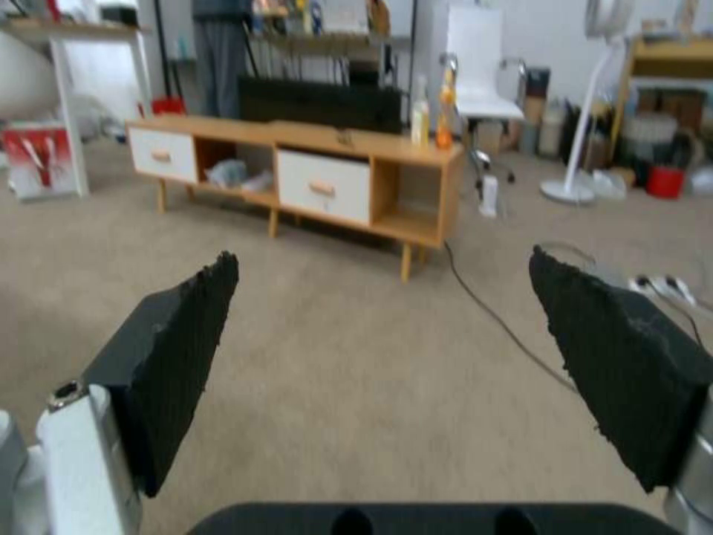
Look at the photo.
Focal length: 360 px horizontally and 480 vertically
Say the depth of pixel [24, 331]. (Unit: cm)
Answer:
115.0
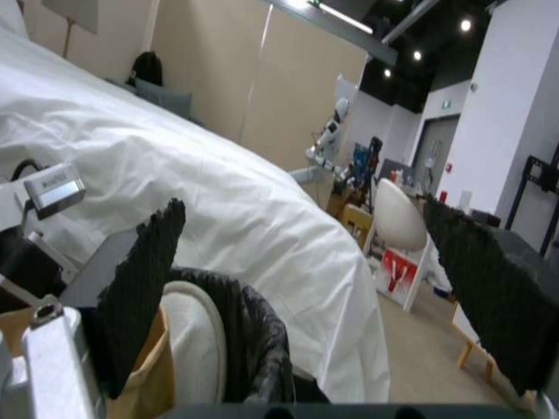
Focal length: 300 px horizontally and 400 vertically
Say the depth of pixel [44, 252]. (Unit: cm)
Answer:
22.4
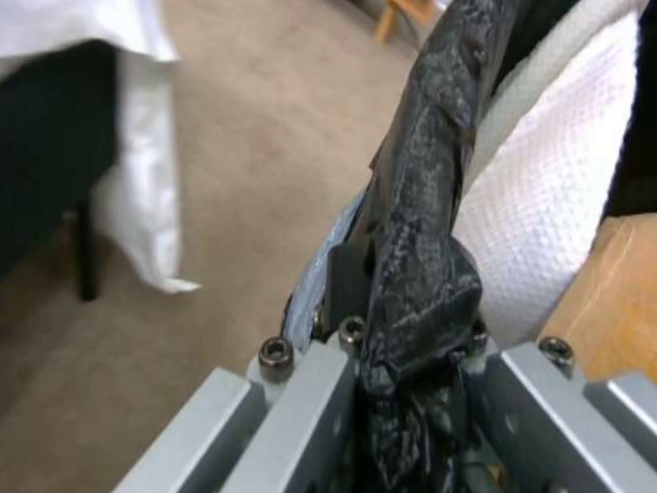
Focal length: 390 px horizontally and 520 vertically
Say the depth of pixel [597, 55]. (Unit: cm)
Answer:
11.4
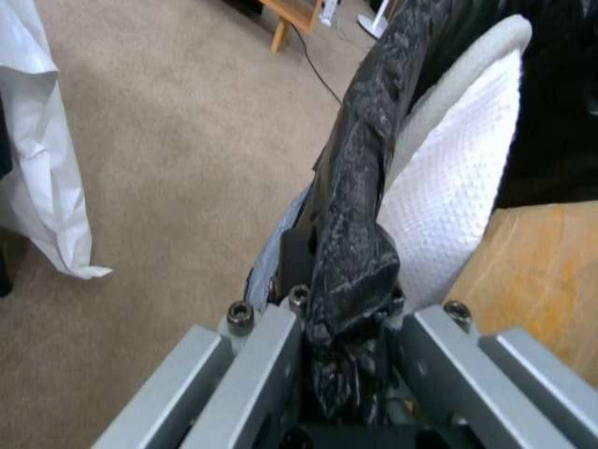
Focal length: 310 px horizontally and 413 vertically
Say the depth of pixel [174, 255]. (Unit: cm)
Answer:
66.6
